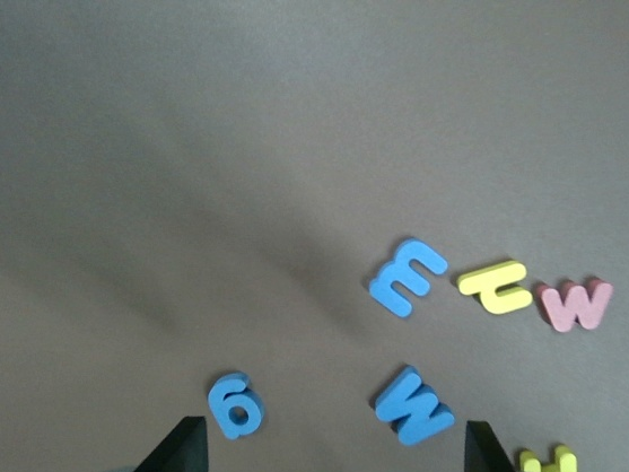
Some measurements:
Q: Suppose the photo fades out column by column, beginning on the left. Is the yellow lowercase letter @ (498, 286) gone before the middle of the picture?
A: no
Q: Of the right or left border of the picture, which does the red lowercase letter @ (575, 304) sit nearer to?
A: right
